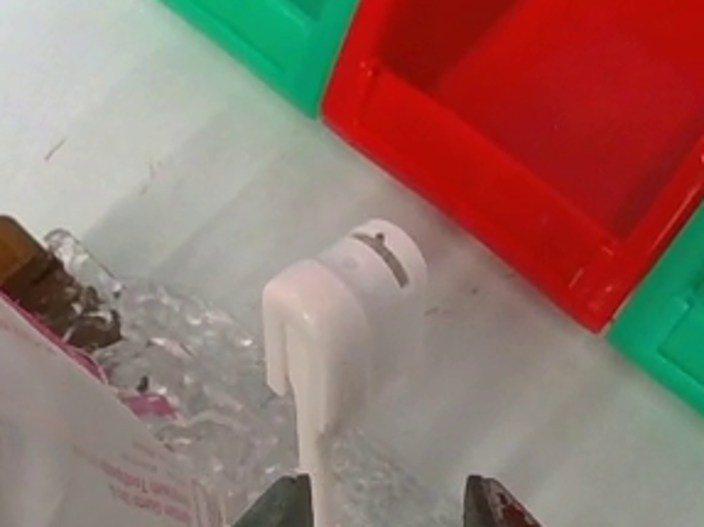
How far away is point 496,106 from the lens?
1.192 feet

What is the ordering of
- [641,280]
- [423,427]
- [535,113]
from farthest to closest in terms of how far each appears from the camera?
[535,113], [423,427], [641,280]

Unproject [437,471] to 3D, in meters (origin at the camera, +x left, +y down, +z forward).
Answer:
(-0.028, 0.068, 0.306)

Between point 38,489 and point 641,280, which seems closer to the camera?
point 38,489

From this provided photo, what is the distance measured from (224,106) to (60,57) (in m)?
0.072

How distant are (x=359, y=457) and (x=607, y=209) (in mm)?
124

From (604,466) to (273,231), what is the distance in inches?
5.60

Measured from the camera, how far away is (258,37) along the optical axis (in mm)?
350

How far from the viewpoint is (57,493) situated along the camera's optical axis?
160 millimetres

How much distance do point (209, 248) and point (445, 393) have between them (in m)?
0.100

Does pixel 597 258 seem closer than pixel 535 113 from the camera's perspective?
Yes

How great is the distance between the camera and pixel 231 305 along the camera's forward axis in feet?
1.113

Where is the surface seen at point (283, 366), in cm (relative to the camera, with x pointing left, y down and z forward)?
(1.1, 1.6, 14.9)

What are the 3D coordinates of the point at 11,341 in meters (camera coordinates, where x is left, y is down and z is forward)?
(0.057, 0.014, 0.164)

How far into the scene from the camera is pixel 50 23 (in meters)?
0.402

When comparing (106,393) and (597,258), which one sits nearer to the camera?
(106,393)

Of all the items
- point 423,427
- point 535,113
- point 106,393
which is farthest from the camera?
point 535,113

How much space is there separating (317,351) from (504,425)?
18.4 centimetres

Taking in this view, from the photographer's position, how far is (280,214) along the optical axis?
35.4cm

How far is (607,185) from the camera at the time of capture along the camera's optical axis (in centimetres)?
34.6

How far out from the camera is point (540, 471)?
30.4cm

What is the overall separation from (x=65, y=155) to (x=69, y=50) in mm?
48

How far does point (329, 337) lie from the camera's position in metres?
0.139
